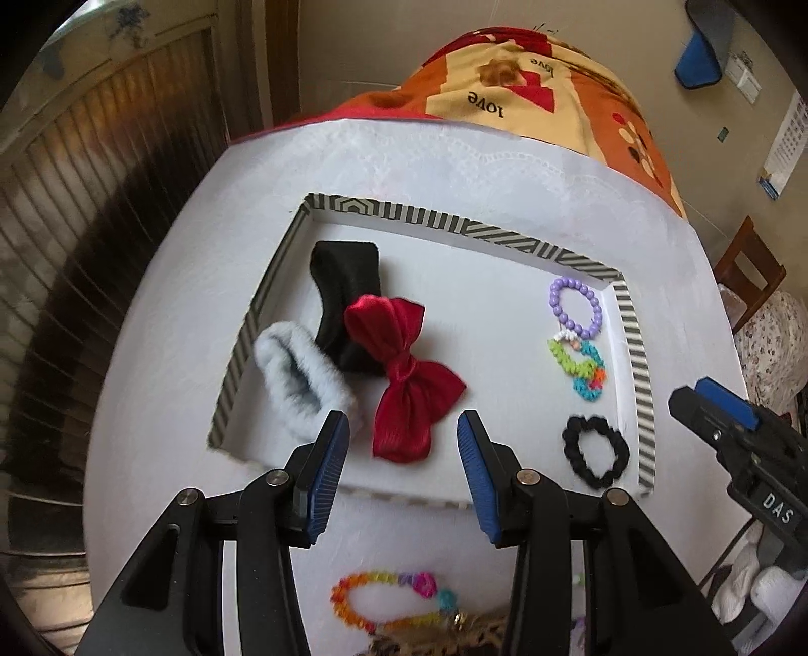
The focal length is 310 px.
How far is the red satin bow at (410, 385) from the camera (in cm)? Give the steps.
True size: about 10.5 cm
Edge pixels: (392, 299), (426, 455)
Apparent size = sqrt((426 - 392)^2 + (455 - 299)^2) = 160 px
Depth = focal length * true size / apparent size = 310 * 10.5 / 160 = 20.3 cm
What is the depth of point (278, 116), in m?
0.51
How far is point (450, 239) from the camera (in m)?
0.28
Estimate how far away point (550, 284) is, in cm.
28.8
